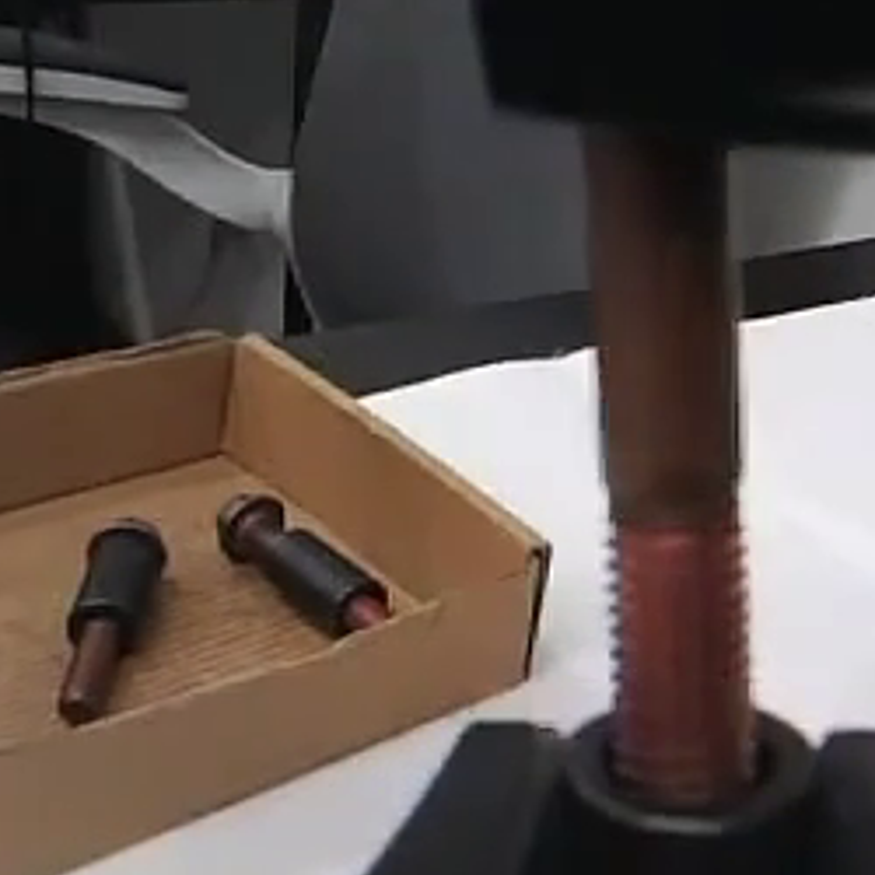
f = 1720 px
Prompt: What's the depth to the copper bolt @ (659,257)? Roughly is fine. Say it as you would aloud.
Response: four inches

